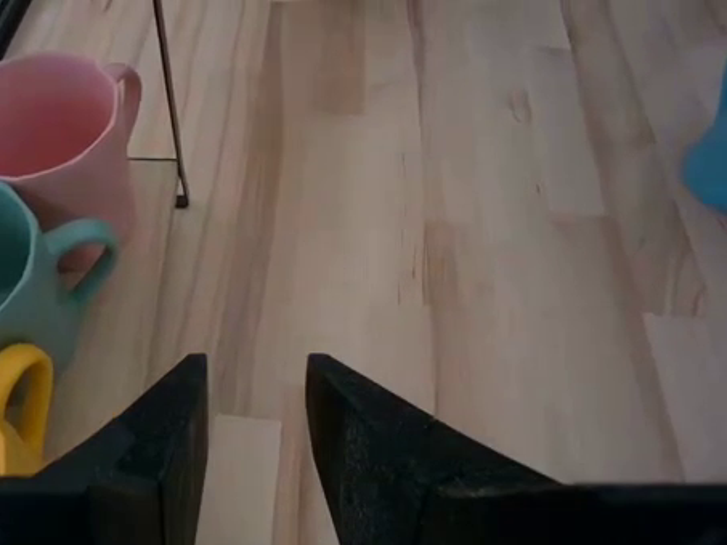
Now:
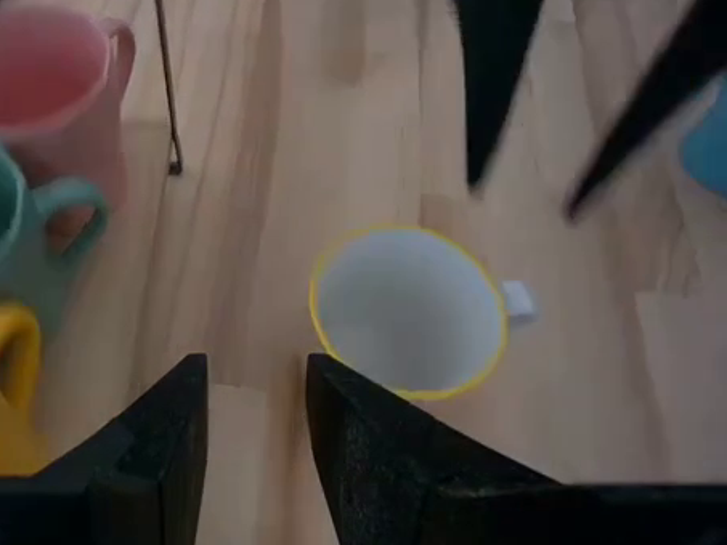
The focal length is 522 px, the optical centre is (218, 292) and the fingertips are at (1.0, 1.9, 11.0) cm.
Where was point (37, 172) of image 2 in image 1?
[49, 216]
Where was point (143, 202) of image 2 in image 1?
[151, 238]
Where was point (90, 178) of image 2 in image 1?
[100, 217]
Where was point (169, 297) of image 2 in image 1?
[178, 328]
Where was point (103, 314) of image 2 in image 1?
[113, 349]
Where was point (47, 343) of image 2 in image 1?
[59, 379]
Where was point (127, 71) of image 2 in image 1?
[133, 113]
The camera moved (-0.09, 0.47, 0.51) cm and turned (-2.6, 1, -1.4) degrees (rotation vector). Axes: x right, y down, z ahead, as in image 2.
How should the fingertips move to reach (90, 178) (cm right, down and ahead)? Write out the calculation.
Same point in image 1: (100, 217)
Lens distortion: small
Without the rotation = (100, 217) rotated by (2.6, -1, 1.4) degrees = (92, 189)
Parallax in y = 189 - 178 = 11 px
Pixels from centre = 189 - 292 = -103 px
Depth = (focal length * move down - pixels from centre * move ahead) / parallax = (522 * 0.47 - (-103) * 0.51) / 11 = (245.34 - (-52.53)) / 11 = 297.87 / 11 = 27.1 cm
Right of the camera = (x - centre x) * depth / focal length = (90 - 218) * 27.1 / 522 = -6.6 cm
Down from the camera = (y - centre y) * depth / focal length = (178 - 292) * 27.1 / 522 = -5.9 cm
From the fingertips = (right, down, depth) - fingertips = (-6.6, -5.9, 27.1) - (1.0, 1.9, 11.0) = (-7.6, -7.8, 16.1) cm
Would the fingertips close on that exact spot? no
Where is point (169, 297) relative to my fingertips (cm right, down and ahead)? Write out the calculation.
Same point in image 1: (178, 328)
Lens distortion: small
Without the rotation = (178, 328) rotated by (2.6, -1, 1.4) degrees = (168, 303)
Parallax in y = 303 - 297 = 6 px, too small to triangulate
Depth: about 34.7 cm
Right of the camera = (x - centre x) * depth / focal length = (169 - 218) * 34.7 / 522 = -3.3 cm
Down from the camera = (y - centre y) * depth / focal length = (297 - 292) * 34.7 / 522 = 0.3 cm
From the fingertips = (right, down, depth) - fingertips = (-3.3, 0.3, 34.7) - (1.0, 1.9, 11.0) = (-4.3, -1.6, 23.7) cm
Would the fingertips close on that exact spot? no
